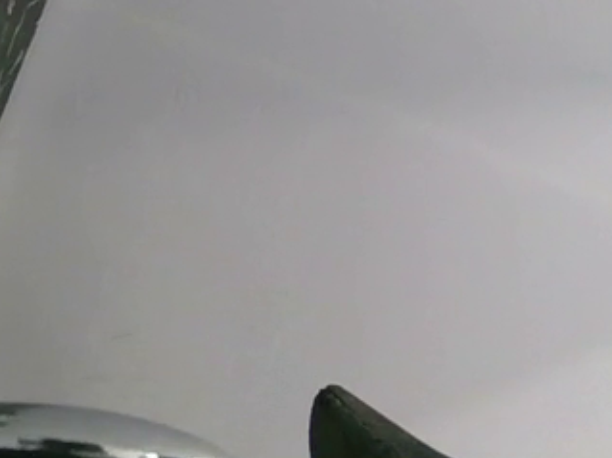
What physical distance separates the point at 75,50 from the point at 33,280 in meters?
0.240

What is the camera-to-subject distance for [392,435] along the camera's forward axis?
0.373 ft

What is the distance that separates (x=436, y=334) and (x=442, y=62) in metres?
0.259

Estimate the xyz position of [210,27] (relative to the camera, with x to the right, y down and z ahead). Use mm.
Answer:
(-99, -201, 843)

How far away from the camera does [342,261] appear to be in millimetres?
825

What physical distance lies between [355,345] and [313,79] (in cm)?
26.3

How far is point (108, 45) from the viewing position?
840 millimetres

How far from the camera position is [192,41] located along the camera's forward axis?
84.2 centimetres

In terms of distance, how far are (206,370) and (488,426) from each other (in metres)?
0.270

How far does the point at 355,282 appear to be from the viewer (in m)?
0.823

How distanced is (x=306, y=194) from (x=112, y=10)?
273 mm

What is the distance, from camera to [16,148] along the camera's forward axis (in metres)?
0.827

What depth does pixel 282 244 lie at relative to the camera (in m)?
0.827

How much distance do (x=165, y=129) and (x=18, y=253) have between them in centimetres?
19.8

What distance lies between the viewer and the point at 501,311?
814mm

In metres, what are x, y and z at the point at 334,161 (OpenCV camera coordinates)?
(0.024, -0.064, 0.833)

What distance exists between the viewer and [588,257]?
2.672 ft

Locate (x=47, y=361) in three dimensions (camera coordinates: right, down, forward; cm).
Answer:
(-26.5, 13.5, 81.5)
